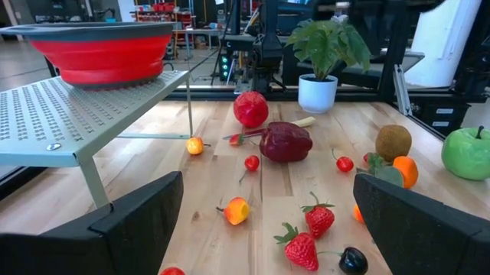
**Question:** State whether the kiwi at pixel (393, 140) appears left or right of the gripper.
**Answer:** Right

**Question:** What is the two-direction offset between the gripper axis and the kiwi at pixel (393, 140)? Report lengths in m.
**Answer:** Right: 0.239 metres / down: 0.089 metres

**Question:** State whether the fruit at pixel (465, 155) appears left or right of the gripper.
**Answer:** Right

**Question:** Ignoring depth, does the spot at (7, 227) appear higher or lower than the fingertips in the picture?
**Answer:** Lower

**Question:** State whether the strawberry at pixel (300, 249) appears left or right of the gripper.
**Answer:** Right

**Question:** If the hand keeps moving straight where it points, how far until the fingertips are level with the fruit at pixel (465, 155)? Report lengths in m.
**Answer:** 0.247 metres

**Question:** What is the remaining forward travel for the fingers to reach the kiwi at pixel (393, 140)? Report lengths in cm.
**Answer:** 29.9 centimetres

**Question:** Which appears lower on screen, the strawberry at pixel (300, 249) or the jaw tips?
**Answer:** The strawberry at pixel (300, 249)

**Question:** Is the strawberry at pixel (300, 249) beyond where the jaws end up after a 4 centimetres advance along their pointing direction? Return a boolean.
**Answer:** True

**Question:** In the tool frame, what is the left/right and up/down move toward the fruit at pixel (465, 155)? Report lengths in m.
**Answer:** Right: 0.321 metres / down: 0.095 metres

